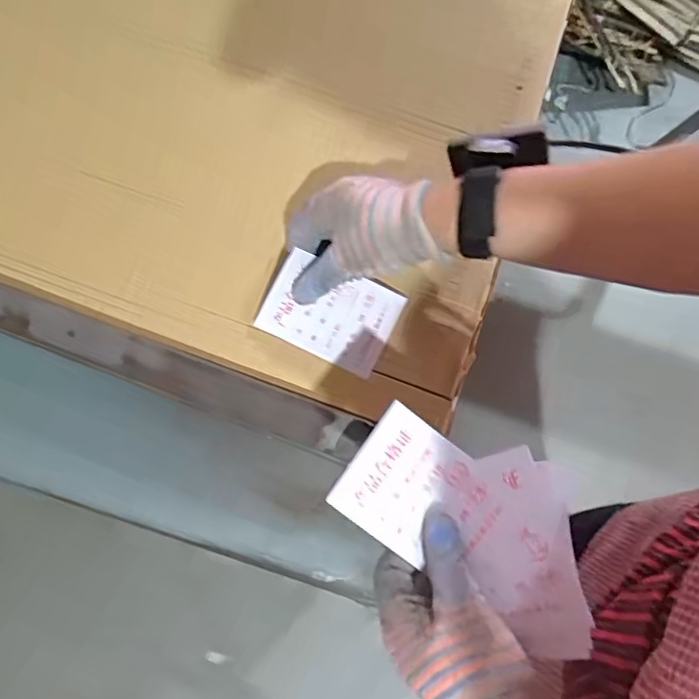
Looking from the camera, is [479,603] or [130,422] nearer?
[479,603]

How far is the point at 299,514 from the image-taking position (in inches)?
20.58

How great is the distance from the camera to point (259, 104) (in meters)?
0.59

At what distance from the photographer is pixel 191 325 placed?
0.49 m

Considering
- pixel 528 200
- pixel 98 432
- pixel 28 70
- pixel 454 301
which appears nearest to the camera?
pixel 528 200

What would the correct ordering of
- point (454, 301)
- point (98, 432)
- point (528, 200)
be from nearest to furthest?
point (528, 200)
point (454, 301)
point (98, 432)

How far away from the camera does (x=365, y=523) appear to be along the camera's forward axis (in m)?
0.36

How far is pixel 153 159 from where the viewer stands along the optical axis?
648 mm

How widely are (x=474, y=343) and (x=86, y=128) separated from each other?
1.572ft

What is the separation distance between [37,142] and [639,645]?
0.73 metres

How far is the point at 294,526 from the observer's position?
0.52 meters

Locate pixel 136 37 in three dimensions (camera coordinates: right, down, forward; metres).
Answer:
(-0.209, -0.306, 0.567)

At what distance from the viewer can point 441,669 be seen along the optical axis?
315mm

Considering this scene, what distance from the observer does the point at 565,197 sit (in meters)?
0.36

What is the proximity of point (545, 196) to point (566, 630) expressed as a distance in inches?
10.30

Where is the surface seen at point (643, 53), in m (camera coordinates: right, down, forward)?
(0.710, -0.714, 1.394)

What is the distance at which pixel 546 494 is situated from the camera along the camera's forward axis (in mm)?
359

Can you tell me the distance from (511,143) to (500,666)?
1.076 ft

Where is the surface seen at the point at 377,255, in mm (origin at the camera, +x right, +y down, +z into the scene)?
(20, -67, 410)

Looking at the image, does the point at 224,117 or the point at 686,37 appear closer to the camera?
the point at 224,117

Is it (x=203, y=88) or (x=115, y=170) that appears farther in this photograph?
(x=115, y=170)

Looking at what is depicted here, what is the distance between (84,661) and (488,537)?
5.509 feet

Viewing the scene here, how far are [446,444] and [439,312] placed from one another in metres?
0.15
